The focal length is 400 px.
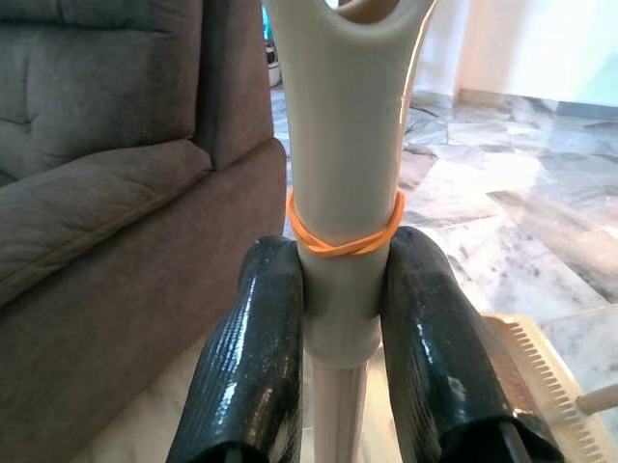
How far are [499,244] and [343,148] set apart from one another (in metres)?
1.35

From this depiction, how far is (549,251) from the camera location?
1238 millimetres

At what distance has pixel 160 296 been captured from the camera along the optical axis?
712mm

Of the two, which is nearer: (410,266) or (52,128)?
(410,266)

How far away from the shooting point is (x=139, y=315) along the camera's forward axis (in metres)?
0.68

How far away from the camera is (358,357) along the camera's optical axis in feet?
0.33

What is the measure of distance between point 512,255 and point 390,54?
1.33 meters

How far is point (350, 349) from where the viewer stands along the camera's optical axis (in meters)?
0.10

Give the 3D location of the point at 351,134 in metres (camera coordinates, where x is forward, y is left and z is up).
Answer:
(0.064, -0.006, 0.015)

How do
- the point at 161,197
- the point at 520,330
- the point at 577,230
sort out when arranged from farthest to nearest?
the point at 577,230 → the point at 161,197 → the point at 520,330

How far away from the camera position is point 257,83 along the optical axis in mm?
803

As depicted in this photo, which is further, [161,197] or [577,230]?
[577,230]

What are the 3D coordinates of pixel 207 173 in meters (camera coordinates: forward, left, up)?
(0.772, 0.203, 0.110)

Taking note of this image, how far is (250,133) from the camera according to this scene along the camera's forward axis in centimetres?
82.8

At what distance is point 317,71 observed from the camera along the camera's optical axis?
2.38 inches

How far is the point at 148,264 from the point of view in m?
0.66

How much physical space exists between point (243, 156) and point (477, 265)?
788mm

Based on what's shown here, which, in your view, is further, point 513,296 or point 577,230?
point 577,230

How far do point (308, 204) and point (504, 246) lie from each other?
134.3cm

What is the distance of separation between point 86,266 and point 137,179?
15.6 cm

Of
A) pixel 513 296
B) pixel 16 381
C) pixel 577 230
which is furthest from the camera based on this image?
pixel 577 230

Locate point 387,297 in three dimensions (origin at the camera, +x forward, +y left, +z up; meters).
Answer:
(0.082, -0.016, -0.014)

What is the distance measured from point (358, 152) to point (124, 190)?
0.62m
